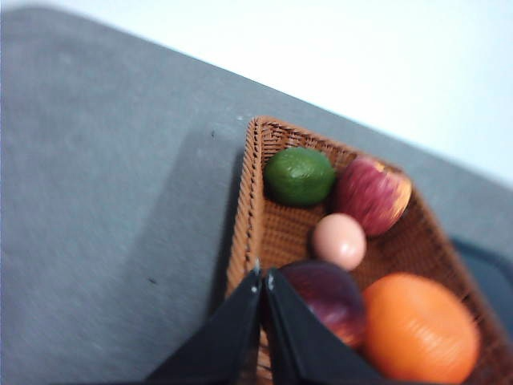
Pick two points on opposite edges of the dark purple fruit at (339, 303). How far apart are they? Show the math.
True size: about 5.0 cm
Opposite edges: (305, 261), (362, 333)
Apparent size = sqrt((362 - 305)^2 + (333 - 261)^2) = 92 px
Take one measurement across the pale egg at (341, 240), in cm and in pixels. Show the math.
True size: about 4.5 cm
Opposite edges: (314, 230), (366, 250)
Apparent size = sqrt((366 - 314)^2 + (250 - 230)^2) = 56 px
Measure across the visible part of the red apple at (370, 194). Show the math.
True size: about 7.1 cm
Opposite edges: (341, 172), (400, 217)
Apparent size = sqrt((400 - 341)^2 + (217 - 172)^2) = 74 px
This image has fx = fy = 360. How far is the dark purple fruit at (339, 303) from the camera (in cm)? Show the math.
Distance = focal length * true size / apparent size = 360 * 5.0 / 92 = 19.6 cm
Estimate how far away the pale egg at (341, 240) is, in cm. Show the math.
Distance = focal length * true size / apparent size = 360 * 4.5 / 56 = 28.9 cm
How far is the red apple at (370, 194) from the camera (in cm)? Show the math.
Distance = focal length * true size / apparent size = 360 * 7.1 / 74 = 34.5 cm
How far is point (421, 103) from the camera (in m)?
0.727
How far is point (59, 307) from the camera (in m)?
0.210
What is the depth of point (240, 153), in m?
0.447
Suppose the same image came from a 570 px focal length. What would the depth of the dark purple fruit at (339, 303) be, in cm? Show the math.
Distance = focal length * true size / apparent size = 570 * 5.0 / 92 = 31.0 cm
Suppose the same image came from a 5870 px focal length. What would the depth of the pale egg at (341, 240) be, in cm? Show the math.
Distance = focal length * true size / apparent size = 5870 * 4.5 / 56 = 471.7 cm
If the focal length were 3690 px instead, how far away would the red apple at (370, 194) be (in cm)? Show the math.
Distance = focal length * true size / apparent size = 3690 * 7.1 / 74 = 354.0 cm
